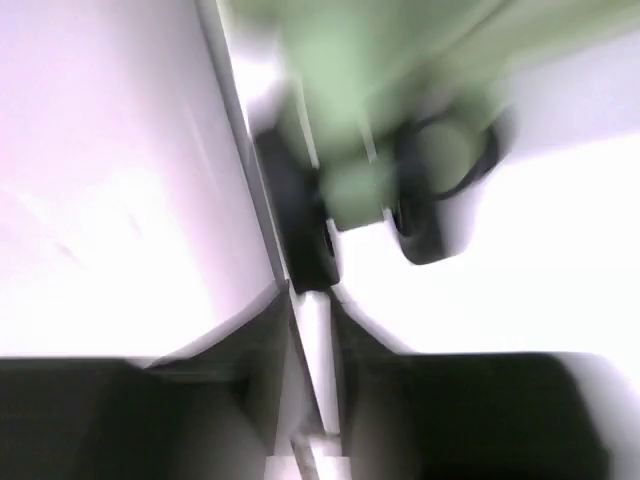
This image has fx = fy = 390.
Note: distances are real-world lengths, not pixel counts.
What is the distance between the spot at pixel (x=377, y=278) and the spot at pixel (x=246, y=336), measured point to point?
26.2 centimetres.
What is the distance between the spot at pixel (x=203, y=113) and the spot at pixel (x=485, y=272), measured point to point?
32.3 centimetres.
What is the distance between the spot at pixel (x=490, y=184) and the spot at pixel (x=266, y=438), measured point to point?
25.6 centimetres.
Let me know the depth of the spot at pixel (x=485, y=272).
29.5 centimetres.
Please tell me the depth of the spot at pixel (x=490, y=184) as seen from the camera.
27.7 centimetres.
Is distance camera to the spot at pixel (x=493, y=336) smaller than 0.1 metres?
No.
